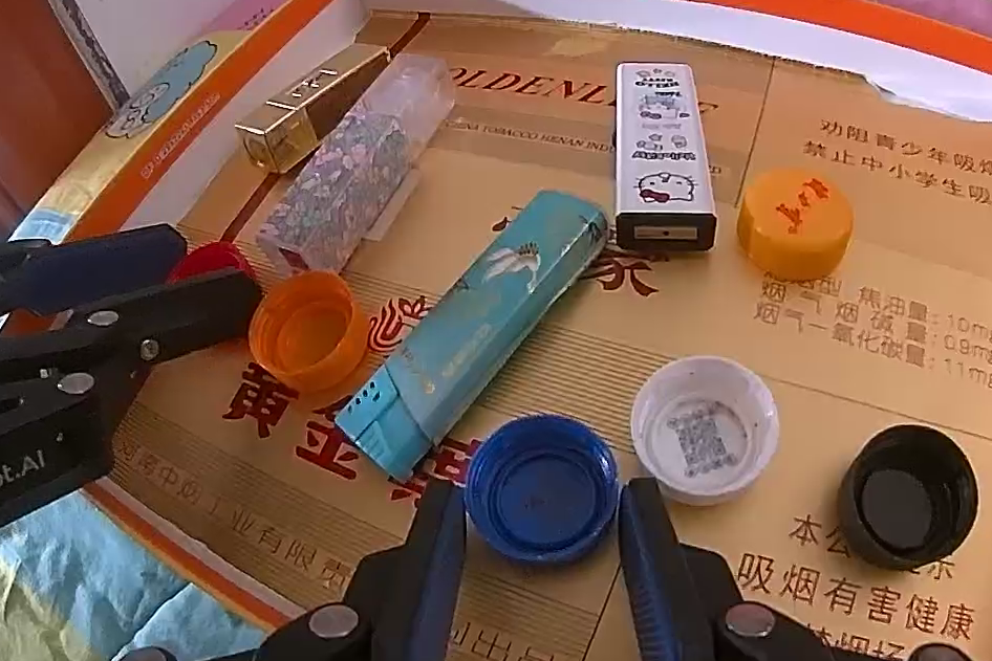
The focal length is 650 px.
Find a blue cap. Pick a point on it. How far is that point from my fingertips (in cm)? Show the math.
Where the fingertips would meet: at (552, 508), depth ≈ 12.9 cm
Blue cap: at (539, 481), depth ≈ 12.8 cm
Ahead = object depth - fingertip depth = 12.8 - 12.9 = -0.1 cm
Right of the fingertips ≈ -0.3 cm
Down from the fingertips ≈ -0.6 cm
Distance = √(ahead² + right² + down²) = √((-0.1)² + (-0.3)² + (-0.6)²) = 0.7 cm
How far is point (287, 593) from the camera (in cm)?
12.9
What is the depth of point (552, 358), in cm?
15.2
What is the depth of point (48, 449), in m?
0.08
